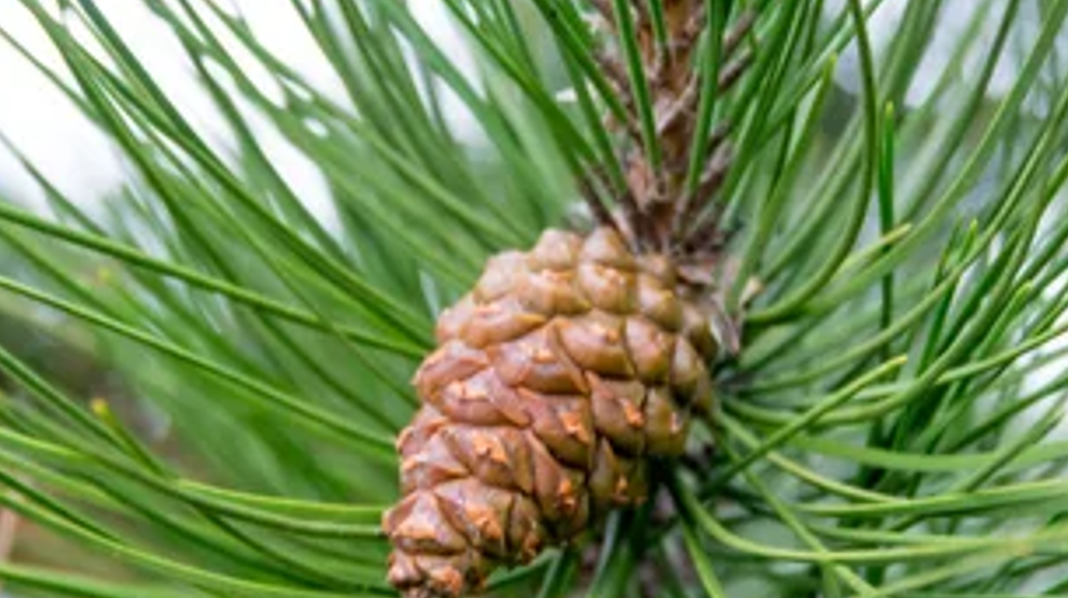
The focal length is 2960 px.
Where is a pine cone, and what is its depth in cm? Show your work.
Position in the image: (544, 407)
Edge pixels: (400, 589), (667, 257)
Size in the image = √((667 - 400)² + (589 - 257)²) = 426 px
Actual size ≈ 5.6 cm
Depth = focal length · actual size / size in the image = 2960 · 5.6 / 426 = 38.9 cm
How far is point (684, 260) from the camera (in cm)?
41.4
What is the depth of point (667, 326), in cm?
39.8
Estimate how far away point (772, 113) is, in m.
0.40
